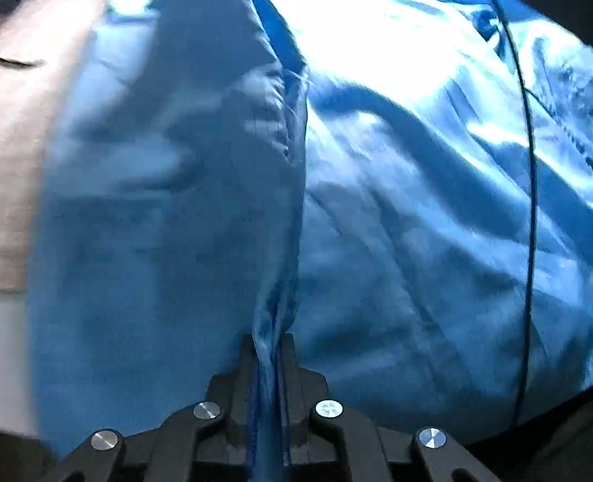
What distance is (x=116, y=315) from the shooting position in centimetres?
12.9

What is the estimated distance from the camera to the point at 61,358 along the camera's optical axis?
119 mm

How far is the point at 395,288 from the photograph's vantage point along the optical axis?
15.3cm

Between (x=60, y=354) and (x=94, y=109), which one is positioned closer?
(x=60, y=354)

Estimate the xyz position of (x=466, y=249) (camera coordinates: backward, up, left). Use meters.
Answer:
(-0.163, -0.004, -0.092)

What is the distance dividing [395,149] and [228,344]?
0.475 ft

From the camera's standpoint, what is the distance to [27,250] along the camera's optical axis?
14.0cm

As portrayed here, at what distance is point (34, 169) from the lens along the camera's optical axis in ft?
0.54

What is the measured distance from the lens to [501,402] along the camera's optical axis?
5.56 inches

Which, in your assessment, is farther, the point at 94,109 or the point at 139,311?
the point at 94,109

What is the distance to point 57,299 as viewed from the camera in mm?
130

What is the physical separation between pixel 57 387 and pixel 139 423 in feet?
0.15

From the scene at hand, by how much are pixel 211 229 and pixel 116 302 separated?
5.5 centimetres

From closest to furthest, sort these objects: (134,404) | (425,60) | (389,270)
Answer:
(134,404) < (389,270) < (425,60)

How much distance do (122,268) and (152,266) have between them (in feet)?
0.05

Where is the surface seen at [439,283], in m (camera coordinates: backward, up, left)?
(-0.156, -0.021, -0.072)

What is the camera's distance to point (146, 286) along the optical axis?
0.443 ft

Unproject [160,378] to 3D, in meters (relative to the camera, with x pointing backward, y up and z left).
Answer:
(-0.119, -0.056, 0.055)

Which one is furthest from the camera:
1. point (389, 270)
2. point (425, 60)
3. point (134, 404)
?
point (425, 60)

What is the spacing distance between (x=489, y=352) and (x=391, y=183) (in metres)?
0.10

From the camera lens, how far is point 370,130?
195 mm

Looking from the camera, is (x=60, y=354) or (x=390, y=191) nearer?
(x=60, y=354)

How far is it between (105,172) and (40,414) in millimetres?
132
